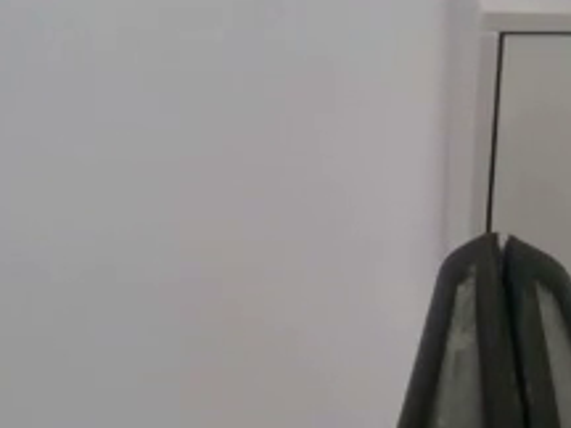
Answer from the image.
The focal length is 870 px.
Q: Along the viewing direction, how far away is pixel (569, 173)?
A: Roughly 0.407 metres.
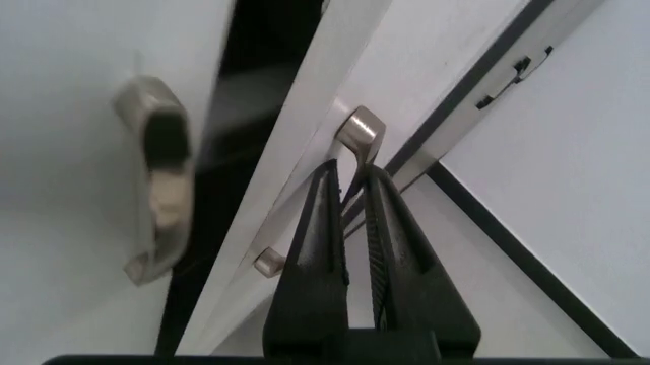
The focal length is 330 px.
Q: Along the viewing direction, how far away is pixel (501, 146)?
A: Roughly 1.125 metres.
